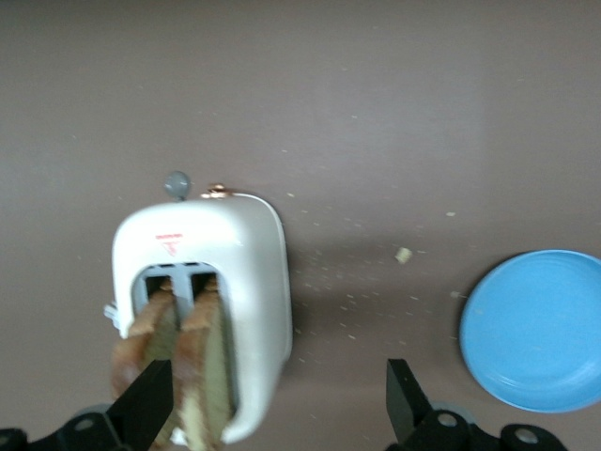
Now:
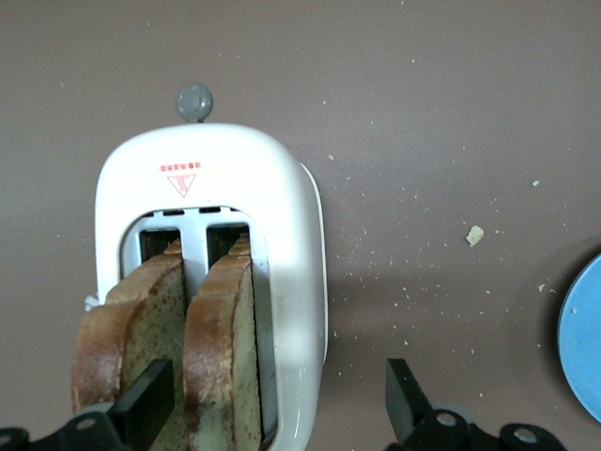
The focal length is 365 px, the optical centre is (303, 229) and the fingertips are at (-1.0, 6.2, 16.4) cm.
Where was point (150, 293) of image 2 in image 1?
[154, 327]
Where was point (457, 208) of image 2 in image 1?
[390, 233]
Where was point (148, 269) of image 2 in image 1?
[152, 308]
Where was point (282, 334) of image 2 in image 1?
[243, 345]
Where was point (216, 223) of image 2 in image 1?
[195, 271]
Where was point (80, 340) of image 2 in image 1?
[114, 360]
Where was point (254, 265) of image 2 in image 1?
[222, 300]
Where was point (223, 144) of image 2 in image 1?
[197, 220]
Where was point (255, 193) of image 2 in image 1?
[220, 253]
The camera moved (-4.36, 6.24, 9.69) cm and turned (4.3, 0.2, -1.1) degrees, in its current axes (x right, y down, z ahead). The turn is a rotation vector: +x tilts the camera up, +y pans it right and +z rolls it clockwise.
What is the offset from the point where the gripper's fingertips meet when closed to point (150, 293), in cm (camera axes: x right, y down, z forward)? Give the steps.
In image 1: (154, 327)
Lens distortion: small
Corrected for the turn = (154, 327) rotated by (-4.3, -0.2, 1.1) degrees = (147, 354)
Disparity in y = 354 - 293 = 61 px
Pixels from centre = 354 - 229 = 125 px
Depth = (focal length * move down - pixels from centre * move ahead) / disparity = (365 * 6.24 - 125 * 9.69) / 61 = (2277.6 - 1211.25) / 61 = 1066.35 / 61 = 17.5 cm
Right of the camera = (x - centre x) * depth / focal length = (150 - 303) * 17.5 / 365 = -7.3 cm
Down from the camera = (y - centre y) * depth / focal length = (293 - 229) * 17.5 / 365 = 3.1 cm
From the fingertips = (right, down, depth) - fingertips = (-7.3, 3.1, 17.5) - (-1.0, 6.2, 16.4) = (-6.3, -3.1, 1.1) cm
Would the fingertips close on that exact spot? no
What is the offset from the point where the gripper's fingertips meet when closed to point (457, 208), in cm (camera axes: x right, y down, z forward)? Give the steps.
In image 1: (390, 233)
Lens distortion: small
Corrected for the turn = (390, 233) rotated by (-4.3, -0.2, 1.1) degrees = (389, 262)
Disparity in x = 389 - 457 = -68 px
Pixels from centre = 389 - 303 = 86 px
Depth = (focal length * move right - pixels from centre * move ahead) / disparity = (365 * (-4.36) - 86 * 9.69) / (-68) = (-1591.4 - 833.34) / (-68) = -2424.74 / (-68) = 35.7 cm
Right of the camera: about 15.2 cm
Down from the camera: about -2.1 cm
From the fingertips = (right, down, depth) - fingertips = (15.2, -2.1, 35.7) - (-1.0, 6.2, 16.4) = (16.2, -8.3, 19.3) cm
Would the fingertips close on that exact spot? no
